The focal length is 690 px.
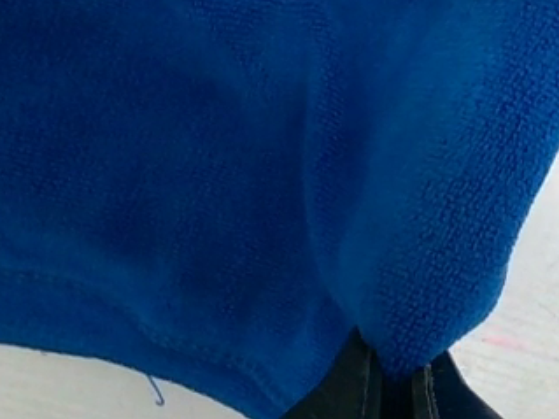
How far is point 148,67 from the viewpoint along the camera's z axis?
0.177 metres

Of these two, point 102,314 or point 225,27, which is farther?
point 102,314

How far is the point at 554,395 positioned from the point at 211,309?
113 mm

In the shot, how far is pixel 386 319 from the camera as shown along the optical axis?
11.9 centimetres

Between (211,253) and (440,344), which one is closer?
(440,344)

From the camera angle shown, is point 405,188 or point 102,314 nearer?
point 405,188

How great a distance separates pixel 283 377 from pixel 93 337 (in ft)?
0.176

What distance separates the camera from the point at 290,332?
0.565 feet

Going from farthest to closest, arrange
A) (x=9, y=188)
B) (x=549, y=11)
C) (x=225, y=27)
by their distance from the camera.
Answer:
(x=9, y=188)
(x=225, y=27)
(x=549, y=11)

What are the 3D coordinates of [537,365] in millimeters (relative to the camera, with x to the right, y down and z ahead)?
(81, 49, 206)

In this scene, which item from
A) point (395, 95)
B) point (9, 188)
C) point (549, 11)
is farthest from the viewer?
point (9, 188)

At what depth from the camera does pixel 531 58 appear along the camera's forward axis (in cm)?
11.4

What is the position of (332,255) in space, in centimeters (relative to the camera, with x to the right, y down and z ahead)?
(1.1, 1.0, 14.7)

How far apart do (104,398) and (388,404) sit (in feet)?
0.381

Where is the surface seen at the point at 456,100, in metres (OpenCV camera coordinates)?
(0.031, -0.019, 0.119)

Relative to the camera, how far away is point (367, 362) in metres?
0.117

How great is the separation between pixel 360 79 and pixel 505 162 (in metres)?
0.049

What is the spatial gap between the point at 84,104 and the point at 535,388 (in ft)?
0.505

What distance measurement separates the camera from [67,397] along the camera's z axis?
0.202 m

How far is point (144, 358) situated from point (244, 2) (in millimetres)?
95

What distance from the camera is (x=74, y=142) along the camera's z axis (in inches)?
7.22

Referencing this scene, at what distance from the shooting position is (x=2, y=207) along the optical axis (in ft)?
0.626

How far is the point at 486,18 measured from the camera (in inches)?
4.79
